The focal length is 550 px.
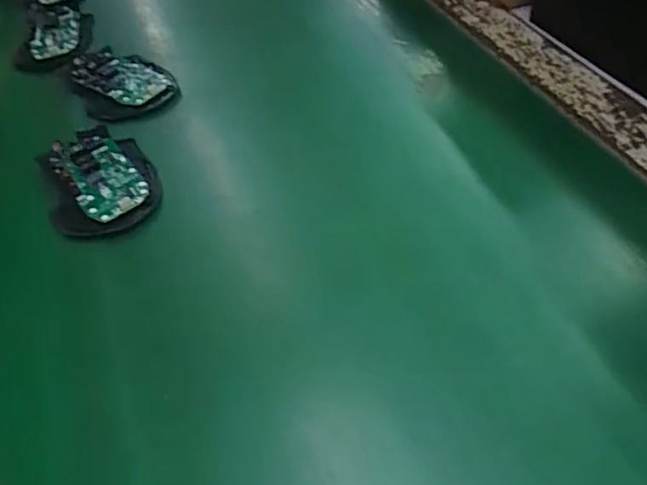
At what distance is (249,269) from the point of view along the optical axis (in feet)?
2.52

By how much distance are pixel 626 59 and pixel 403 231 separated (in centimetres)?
32.0

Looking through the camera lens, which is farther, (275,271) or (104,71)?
(275,271)

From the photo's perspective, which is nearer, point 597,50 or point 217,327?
point 597,50

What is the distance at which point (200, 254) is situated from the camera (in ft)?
2.46

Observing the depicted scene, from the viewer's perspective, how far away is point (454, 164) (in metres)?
0.55

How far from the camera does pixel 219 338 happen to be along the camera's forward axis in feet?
2.70

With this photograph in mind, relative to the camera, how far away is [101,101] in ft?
1.70

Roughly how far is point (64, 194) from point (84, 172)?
22mm

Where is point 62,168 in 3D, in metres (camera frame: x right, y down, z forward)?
(-0.201, -0.057, 0.435)

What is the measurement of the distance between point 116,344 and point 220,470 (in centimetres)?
27.5

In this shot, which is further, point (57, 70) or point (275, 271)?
point (275, 271)

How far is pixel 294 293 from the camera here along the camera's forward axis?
2.551 ft

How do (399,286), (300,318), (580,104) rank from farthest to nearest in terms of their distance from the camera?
(300,318)
(399,286)
(580,104)

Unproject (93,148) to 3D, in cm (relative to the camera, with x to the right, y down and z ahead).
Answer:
(-18.4, -7.5, 45.0)

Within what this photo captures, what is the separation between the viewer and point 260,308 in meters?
0.80

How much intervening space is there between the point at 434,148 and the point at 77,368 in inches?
25.03

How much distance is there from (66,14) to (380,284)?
513 millimetres

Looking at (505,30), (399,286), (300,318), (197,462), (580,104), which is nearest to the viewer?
(580,104)

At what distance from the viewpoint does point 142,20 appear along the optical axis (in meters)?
1.45

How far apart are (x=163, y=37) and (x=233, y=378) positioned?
96.7 centimetres

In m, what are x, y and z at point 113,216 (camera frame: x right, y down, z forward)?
(-0.148, -0.018, 0.396)

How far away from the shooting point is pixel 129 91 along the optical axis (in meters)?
0.51
